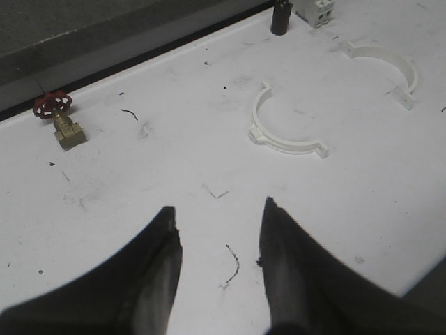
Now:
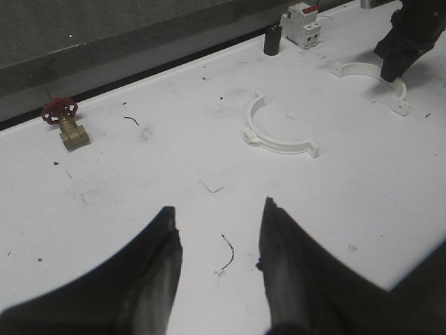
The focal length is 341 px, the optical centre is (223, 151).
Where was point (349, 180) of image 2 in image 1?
[358, 184]
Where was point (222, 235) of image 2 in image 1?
[227, 245]
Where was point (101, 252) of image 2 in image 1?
hidden
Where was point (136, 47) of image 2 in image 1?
[132, 30]
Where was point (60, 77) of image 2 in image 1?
[51, 66]
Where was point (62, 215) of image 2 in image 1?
[61, 223]
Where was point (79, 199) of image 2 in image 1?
[77, 204]
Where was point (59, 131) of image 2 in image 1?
[53, 128]
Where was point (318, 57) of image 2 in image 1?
[329, 37]
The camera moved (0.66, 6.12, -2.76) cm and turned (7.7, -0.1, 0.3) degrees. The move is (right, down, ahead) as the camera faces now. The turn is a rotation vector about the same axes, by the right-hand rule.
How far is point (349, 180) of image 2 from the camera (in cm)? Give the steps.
In image 1: (358, 184)
Lens distortion: small
Without the rotation = (358, 184) rotated by (-7.7, 0.1, -0.3) degrees = (362, 230)
Disparity in y = 230 - 180 = 50 px
Pixels from centre = 230 - 151 = 79 px
Depth = (focal length × move down - pixels from centre × move ahead) / disparity = (341 × 6.12 - 79 × (-2.76)) / 50 = (2086.92 - (-218.04)) / 50 = 2304.96 / 50 = 46.1 cm
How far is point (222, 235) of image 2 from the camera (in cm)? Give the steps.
In image 1: (227, 245)
Lens distortion: small
Without the rotation = (227, 245) rotated by (-7.7, 0.1, -0.3) degrees = (228, 297)
Disparity in y = 297 - 235 = 62 px
Pixels from centre = 297 - 151 = 146 px
Depth = (focal length × move down - pixels from centre × move ahead) / disparity = (341 × 6.12 - 146 × (-2.76)) / 62 = (2086.92 - (-402.96)) / 62 = 2489.88 / 62 = 40.2 cm
